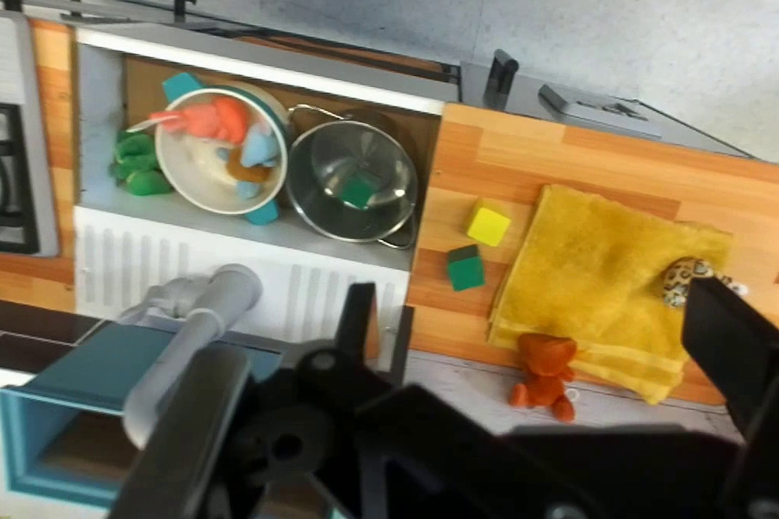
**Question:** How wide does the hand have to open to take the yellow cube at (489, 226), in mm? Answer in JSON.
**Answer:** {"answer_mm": 33}

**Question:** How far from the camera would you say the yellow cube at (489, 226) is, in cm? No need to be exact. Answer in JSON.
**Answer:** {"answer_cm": 50}

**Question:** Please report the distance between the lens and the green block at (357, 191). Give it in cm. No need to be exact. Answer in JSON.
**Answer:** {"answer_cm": 60}

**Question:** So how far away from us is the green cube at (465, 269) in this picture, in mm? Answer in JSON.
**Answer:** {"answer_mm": 526}

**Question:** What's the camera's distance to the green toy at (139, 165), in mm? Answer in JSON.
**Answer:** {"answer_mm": 586}

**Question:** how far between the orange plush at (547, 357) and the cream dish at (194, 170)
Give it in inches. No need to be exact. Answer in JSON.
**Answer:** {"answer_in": 16}

